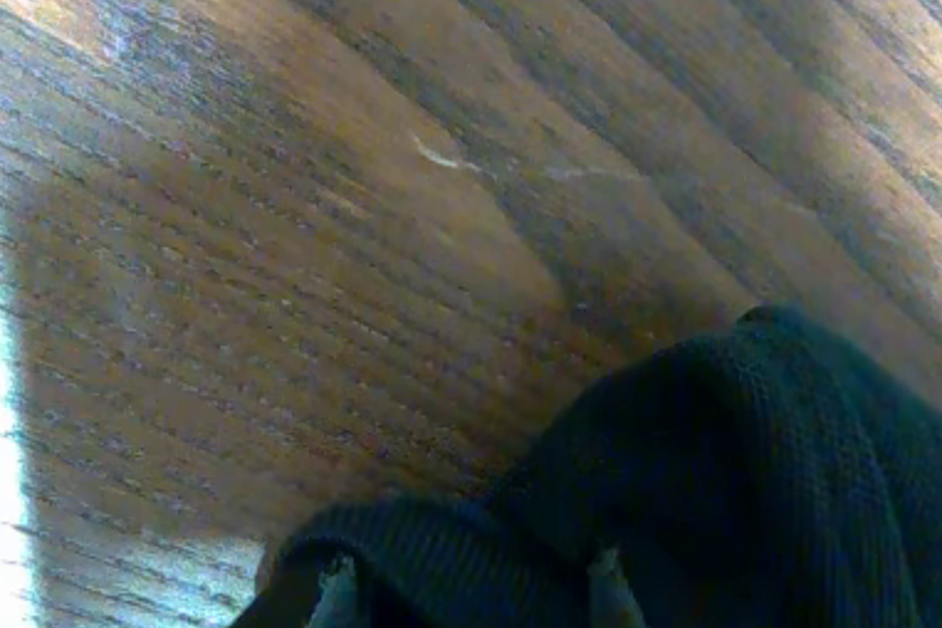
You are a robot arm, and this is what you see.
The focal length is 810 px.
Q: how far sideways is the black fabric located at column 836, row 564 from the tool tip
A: Right 48 millimeters.
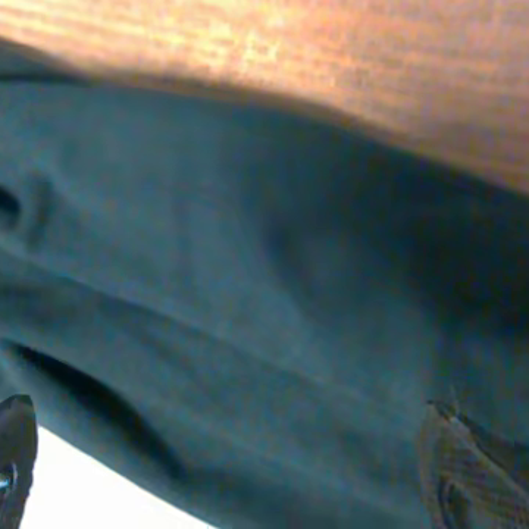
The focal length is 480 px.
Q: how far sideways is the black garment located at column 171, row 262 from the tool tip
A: Left 23 millimeters.
